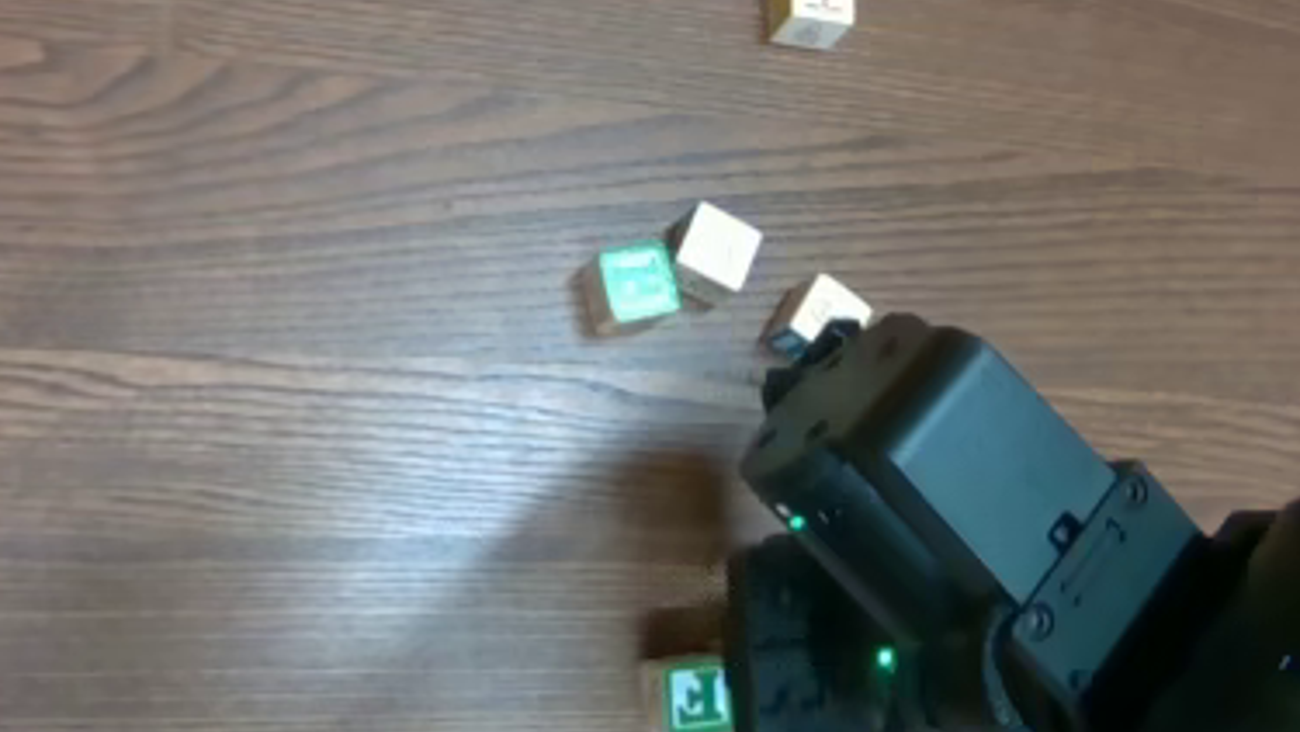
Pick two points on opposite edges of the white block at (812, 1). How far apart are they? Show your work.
True size ≈ 3.9 cm
Opposite edges: (767, 1), (854, 1)
Size in pixels = 854 - 767 = 87 px
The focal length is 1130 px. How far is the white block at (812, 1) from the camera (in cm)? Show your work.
Distance from the camera = focal length * true size / size in pixels = 1130 * 3.9 / 87 = 50.7 cm
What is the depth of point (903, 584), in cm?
25.2
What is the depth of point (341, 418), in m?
0.450
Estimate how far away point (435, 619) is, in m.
0.450
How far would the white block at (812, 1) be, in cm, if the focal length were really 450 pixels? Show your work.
Distance from the camera = focal length * true size / size in pixels = 450 * 3.9 / 87 = 20.2 cm
